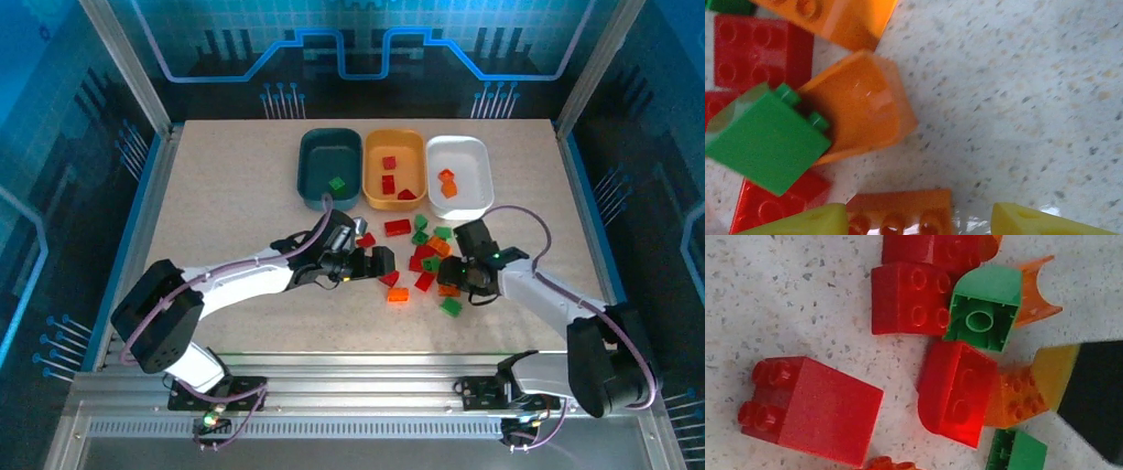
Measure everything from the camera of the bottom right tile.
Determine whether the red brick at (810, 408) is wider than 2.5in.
no

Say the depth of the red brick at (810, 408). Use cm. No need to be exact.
15

